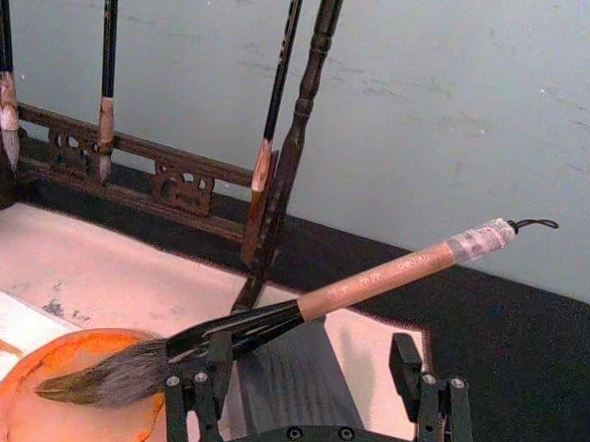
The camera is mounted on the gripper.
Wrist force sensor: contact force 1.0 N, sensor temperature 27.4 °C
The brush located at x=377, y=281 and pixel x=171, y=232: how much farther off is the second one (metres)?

By about 0.187 metres.

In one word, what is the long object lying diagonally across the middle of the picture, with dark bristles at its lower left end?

Brush

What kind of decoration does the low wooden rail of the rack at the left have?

Carved openwork

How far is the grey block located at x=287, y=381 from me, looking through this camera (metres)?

Roughly 0.211 metres from the viewpoint.

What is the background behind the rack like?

It is a plain, pale grey-blue wall with a few faint marks.

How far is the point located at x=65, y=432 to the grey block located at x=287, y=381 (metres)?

That's roughly 0.109 metres.

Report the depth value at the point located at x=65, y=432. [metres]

Somewhere near 0.188 metres.

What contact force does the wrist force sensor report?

1.0 N

